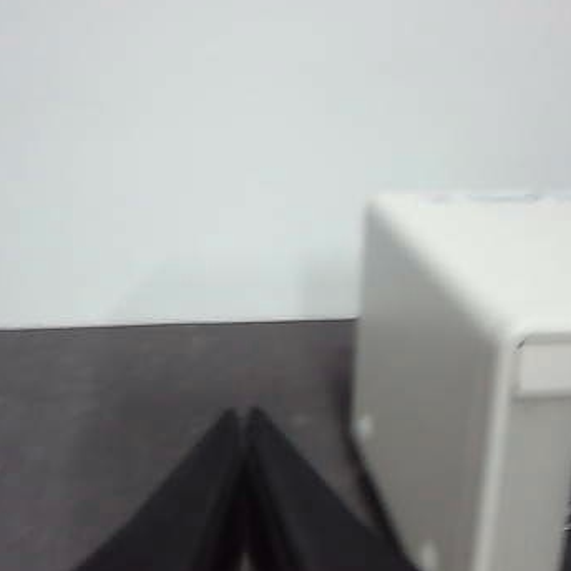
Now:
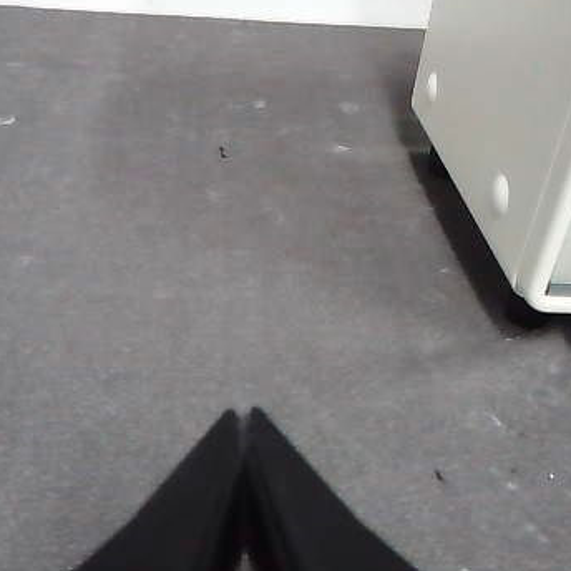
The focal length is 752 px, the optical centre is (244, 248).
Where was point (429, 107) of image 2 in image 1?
[367, 443]
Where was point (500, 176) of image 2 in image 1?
[430, 541]
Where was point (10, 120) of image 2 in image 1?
out of view
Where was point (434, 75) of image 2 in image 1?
[368, 418]
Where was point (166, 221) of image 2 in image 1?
out of view
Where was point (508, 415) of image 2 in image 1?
out of view
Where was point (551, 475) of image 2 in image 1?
out of view
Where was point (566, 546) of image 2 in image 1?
out of view
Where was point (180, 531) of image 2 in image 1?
on the gripper
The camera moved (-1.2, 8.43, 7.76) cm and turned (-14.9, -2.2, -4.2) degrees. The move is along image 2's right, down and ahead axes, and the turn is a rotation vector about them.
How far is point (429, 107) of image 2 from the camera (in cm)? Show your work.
Match in image 1: (367, 443)
Lens distortion: small
Corrected for the turn = (367, 443) rotated by (14.9, 2.2, 4.2) degrees = (385, 253)
Disparity in y = 253 - 107 = 146 px
Pixels from centre = 253 - 248 = 5 px
Depth = (focal length · move down - pixels from centre · move ahead) / disparity = (752 · 8.43 - 5 · 7.76) / 146 = (6339.36 - 38.8) / 146 = 6300.56 / 146 = 43.2 cm
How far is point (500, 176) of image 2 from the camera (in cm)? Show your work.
Match in image 1: (430, 541)
Lens distortion: small
Corrected for the turn = (430, 541) rotated by (14.9, 2.2, 4.2) degrees = (434, 347)
Disparity in y = 347 - 176 = 171 px
Pixels from centre = 347 - 248 = 99 px
Depth = (focal length · move down - pixels from centre · move ahead) / disparity = (752 · 8.43 - 99 · 7.76) / 171 = (6339.36 - 768.24) / 171 = 5571.12 / 171 = 32.6 cm
